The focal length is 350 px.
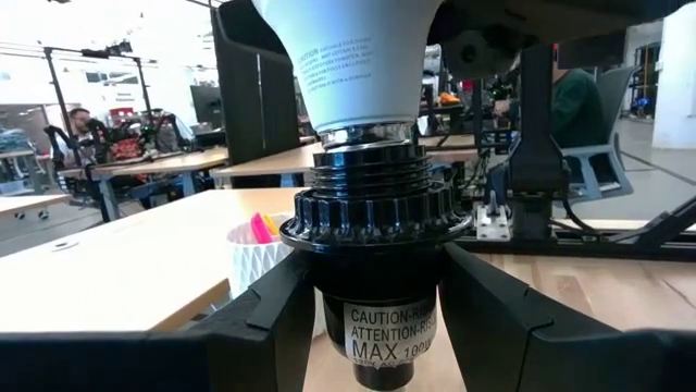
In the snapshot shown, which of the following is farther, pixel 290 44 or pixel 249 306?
pixel 290 44

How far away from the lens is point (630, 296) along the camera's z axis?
1.330 feet

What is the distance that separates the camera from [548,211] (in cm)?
52.8

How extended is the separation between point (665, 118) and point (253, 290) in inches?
212.17

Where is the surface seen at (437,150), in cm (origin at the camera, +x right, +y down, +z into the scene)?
(51.4, -28.2, 207.3)

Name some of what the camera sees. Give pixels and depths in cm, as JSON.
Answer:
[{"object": "black ribbed socket", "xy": [374, 218], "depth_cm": 8.5}]

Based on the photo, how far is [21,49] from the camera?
3.54 metres

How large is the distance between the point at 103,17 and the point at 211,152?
241.2cm

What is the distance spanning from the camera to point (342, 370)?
340 mm

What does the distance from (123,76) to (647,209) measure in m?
5.38

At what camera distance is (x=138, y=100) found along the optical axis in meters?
4.29

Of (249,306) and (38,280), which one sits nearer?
(249,306)

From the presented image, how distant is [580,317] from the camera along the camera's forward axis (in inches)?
2.48

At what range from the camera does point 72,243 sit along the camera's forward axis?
962mm

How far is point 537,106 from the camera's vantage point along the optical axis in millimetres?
481

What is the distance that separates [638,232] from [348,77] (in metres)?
0.59

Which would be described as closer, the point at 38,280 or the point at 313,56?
the point at 313,56

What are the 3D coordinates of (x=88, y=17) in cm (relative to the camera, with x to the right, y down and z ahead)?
(-296.1, -204.4, 394.0)
